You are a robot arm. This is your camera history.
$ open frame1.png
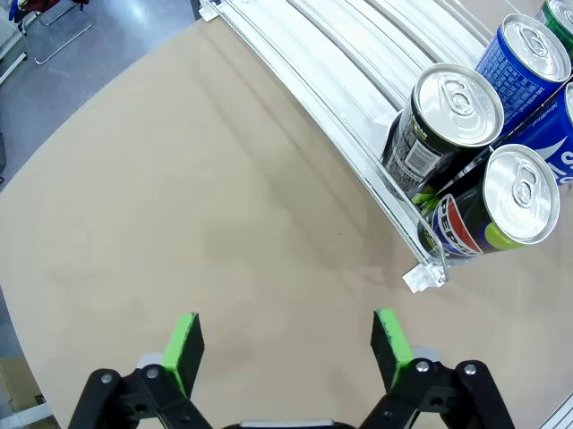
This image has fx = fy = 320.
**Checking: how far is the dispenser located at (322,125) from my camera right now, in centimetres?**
27.5 cm.

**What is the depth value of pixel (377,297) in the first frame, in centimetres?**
25.1 cm.

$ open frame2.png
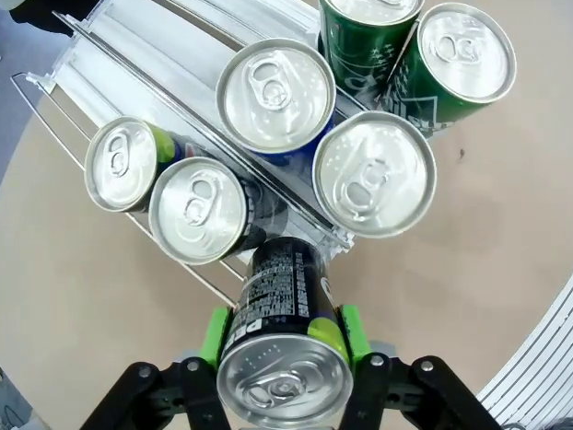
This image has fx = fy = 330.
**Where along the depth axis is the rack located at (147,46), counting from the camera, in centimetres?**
28.1 cm.

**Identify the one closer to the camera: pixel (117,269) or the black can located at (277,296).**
The black can located at (277,296).

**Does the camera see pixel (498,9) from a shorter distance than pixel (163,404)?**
No.

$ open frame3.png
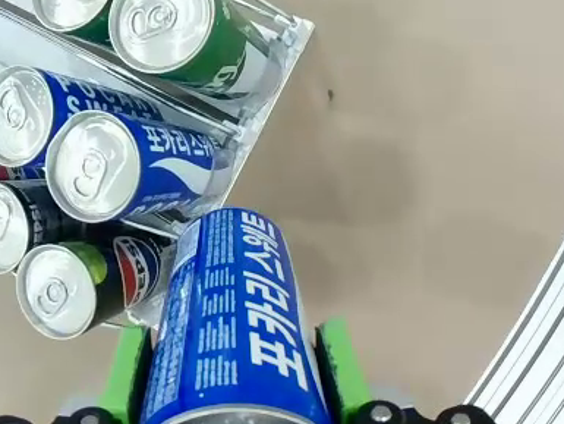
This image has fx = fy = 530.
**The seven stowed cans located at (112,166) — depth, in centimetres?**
23.2 cm.

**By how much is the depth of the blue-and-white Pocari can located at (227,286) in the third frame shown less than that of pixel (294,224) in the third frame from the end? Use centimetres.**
12.0 cm.

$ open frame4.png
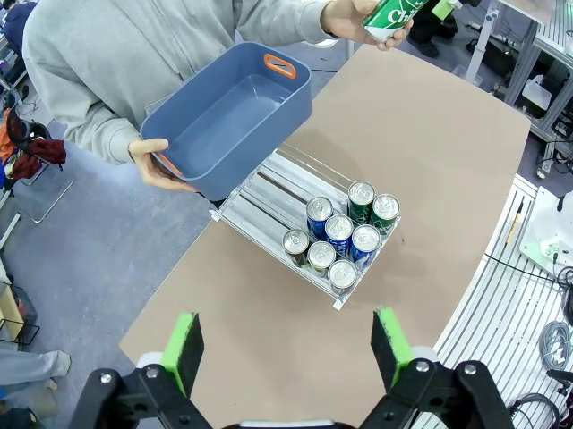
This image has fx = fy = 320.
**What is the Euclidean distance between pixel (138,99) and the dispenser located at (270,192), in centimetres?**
37.9 cm.

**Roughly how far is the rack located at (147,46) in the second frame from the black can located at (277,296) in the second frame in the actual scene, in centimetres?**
28.7 cm.

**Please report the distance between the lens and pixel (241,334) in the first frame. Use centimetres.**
25.7 cm.

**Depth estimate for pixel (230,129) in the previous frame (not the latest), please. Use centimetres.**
35.6 cm.

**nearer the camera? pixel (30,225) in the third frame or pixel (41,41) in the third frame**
Pixel (30,225) in the third frame.

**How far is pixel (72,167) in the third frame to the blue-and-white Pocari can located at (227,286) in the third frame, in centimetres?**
12.6 cm.

